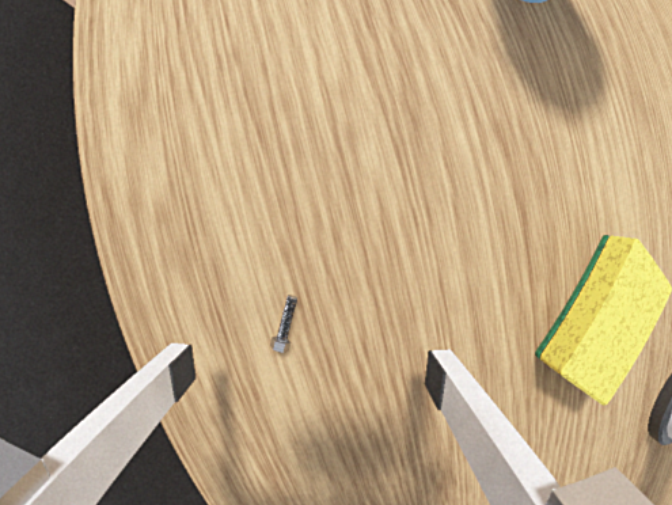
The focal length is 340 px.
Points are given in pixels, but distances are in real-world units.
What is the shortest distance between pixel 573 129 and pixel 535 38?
2.52 inches

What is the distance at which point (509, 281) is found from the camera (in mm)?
183

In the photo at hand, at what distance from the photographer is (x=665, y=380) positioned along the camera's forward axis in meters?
0.198

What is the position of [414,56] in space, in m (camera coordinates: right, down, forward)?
(0.044, -0.109, 0.167)

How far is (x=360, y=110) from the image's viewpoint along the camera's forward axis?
0.171 metres

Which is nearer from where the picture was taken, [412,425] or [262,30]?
[262,30]

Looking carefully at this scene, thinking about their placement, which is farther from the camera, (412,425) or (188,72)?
(412,425)

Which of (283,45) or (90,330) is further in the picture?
(90,330)

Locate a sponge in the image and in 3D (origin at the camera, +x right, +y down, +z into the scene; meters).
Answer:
[607, 318], at (0.156, 0.038, 0.152)

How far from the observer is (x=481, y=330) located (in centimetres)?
18.6

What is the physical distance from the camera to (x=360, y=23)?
0.164 m

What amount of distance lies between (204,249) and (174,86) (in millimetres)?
97

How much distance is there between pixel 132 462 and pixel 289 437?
13.19 inches

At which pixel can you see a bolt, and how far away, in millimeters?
[284, 326], 176 millimeters

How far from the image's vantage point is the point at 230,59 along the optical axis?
6.53 inches

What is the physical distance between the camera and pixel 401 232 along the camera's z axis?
0.179m

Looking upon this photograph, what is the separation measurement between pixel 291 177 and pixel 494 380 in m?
0.173

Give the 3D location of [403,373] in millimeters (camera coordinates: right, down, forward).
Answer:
(39, 70, 188)

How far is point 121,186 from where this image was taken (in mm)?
173
